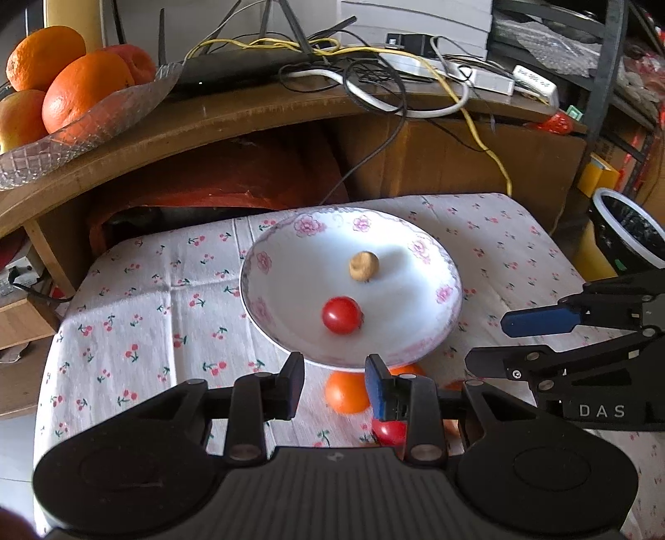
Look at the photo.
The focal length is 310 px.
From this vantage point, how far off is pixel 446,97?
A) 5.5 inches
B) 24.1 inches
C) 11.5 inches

C)

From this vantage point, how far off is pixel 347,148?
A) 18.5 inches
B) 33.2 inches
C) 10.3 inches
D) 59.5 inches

A)

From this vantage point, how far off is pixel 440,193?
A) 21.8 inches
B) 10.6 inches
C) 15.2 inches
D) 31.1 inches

C)

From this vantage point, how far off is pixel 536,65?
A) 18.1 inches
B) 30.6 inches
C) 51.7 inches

A)

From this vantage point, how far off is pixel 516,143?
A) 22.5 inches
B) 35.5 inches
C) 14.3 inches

C)

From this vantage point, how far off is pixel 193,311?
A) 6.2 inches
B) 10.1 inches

B)

